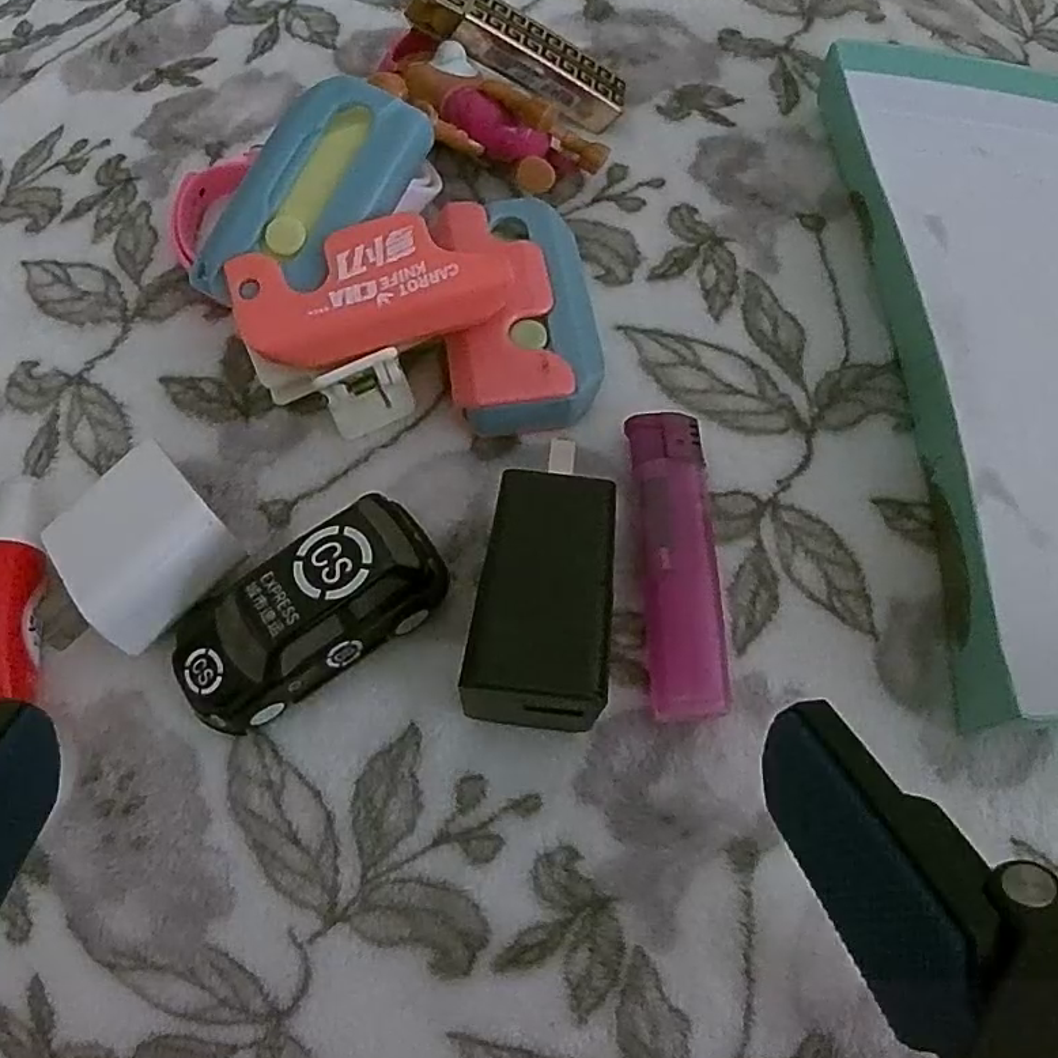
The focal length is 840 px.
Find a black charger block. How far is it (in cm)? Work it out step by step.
Location: (540, 582)
Edge pixels: (476, 590), (613, 608)
Span in pixels = √((613 - 476)² + (608 - 590)²) = 138 px
Actual span ≈ 2.8 cm
Distance from the camera = focal length · actual span / span in pixels = 840 · 2.8 / 138 = 17.0 cm
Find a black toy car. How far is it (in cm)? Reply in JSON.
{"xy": [312, 612], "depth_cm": 18.8}
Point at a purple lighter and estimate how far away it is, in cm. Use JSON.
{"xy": [672, 569], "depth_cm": 19.8}
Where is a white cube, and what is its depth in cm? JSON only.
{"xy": [139, 547], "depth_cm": 19.8}
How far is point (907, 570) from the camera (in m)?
0.196
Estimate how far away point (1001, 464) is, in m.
0.200
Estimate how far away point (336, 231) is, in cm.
20.3
